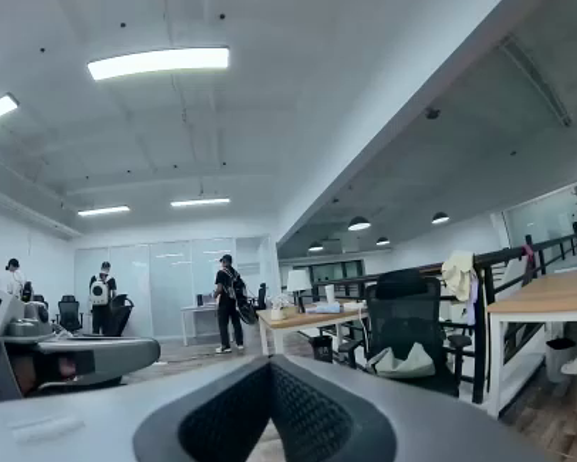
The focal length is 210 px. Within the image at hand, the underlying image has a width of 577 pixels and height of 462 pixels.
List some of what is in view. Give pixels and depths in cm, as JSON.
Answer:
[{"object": "bag", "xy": [402, 363], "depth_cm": 93.5}, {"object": "chair", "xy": [407, 314], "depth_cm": 125.2}]

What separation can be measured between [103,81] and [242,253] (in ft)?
14.743

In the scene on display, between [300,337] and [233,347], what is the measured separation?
1.236 meters

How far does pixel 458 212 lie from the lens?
5412 millimetres

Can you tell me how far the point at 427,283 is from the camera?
124.4 cm

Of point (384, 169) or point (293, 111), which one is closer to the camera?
point (293, 111)

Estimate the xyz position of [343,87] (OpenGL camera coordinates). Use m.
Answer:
(0.633, 1.626, -2.202)

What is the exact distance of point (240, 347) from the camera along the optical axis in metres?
3.331

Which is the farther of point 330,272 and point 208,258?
point 330,272

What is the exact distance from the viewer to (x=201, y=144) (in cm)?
384.5

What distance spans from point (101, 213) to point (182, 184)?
2.543 m

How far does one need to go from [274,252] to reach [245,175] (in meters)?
2.051

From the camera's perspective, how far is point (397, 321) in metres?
1.258

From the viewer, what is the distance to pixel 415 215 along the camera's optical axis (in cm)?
662.1

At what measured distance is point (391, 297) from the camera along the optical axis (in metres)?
1.378

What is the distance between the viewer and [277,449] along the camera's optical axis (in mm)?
969

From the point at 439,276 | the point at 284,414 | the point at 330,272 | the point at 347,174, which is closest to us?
the point at 284,414

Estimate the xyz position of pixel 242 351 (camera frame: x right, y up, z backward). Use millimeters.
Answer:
(-752, -2010, -3185)
